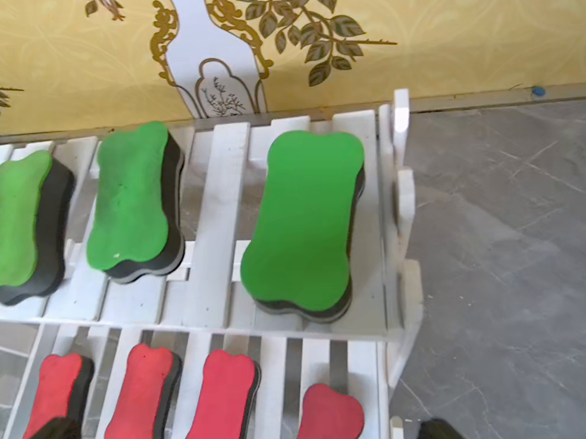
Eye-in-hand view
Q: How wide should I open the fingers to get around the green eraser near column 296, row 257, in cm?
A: 3.5 centimetres
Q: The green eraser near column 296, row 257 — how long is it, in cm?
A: 7.0 centimetres
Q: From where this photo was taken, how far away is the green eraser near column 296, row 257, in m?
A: 0.148 metres
